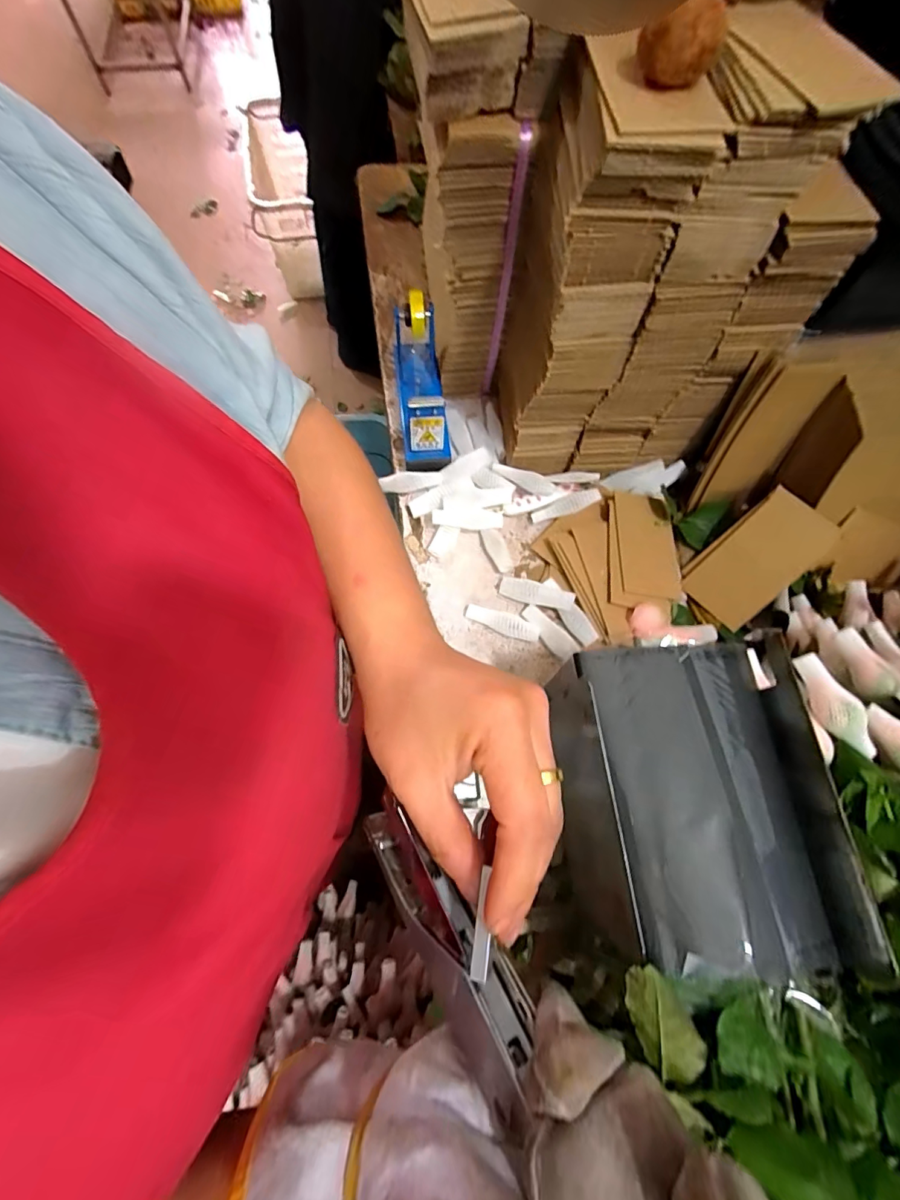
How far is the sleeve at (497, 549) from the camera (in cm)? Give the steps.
Endpoints: (489, 529), (505, 574)
True size ≈ 6.1 cm
Size in pixels = √((505 - 489)² + (574 - 529)²) = 48 px
Focal length ≈ 450 px
Depth = focal length · true size / size in pixels = 450 · 6.1 / 48 = 57.2 cm
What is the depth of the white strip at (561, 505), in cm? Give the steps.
Endpoints: (532, 522), (598, 489)
True size ≈ 9.7 cm
Size in pixels = √((598 - 532)² + (522 - 489)²) = 74 px
Depth = focal length · true size / size in pixels = 450 · 9.7 / 74 = 59.0 cm
